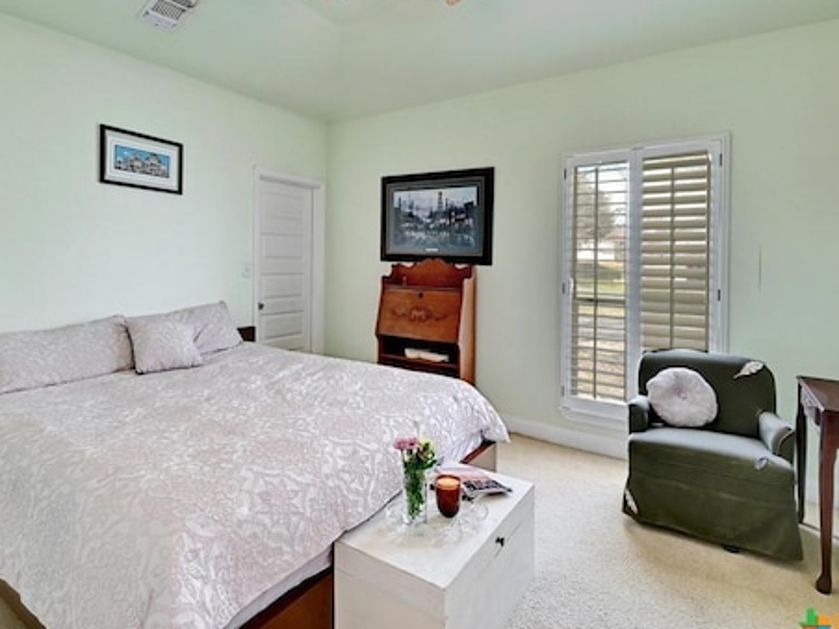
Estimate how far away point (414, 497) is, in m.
1.668
